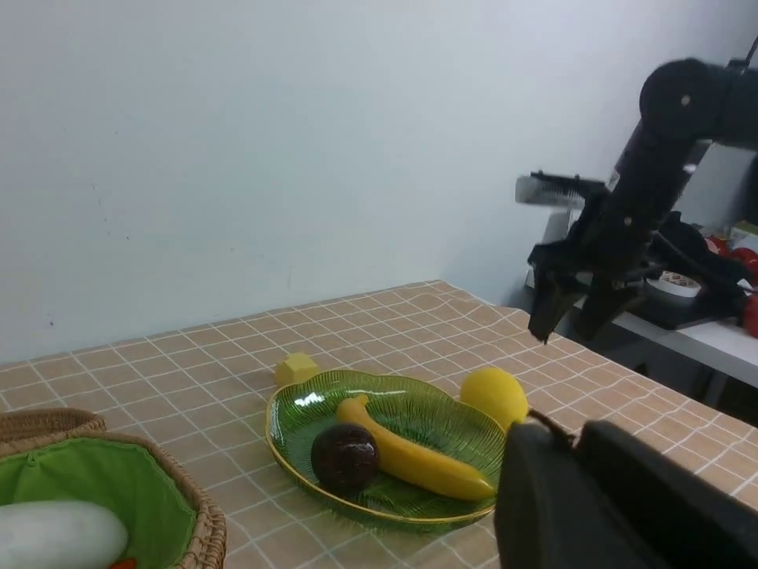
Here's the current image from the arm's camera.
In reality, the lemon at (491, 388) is 7.3 centimeters wide.
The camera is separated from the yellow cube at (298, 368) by 83.5 centimeters.
